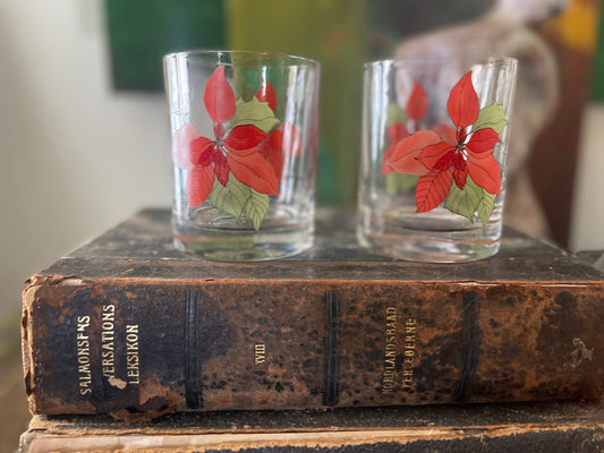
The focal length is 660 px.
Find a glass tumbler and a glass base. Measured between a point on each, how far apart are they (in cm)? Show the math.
Glass tumbler: at (243, 152), depth ≈ 29.8 cm
Glass base: at (431, 237), depth ≈ 32.3 cm
Gap across the image ≈ 9.8 cm
Depth gap = 32.3 − 29.8 = 2.5 cm
Straight-line distance = √(gap across the image² + depth gap²) = √(9.8² + 2.5²) = 10.1 cm
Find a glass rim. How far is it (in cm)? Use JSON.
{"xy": [243, 52], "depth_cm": 29.1}
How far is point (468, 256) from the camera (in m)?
0.319
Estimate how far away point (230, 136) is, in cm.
29.7
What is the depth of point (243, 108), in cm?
29.5
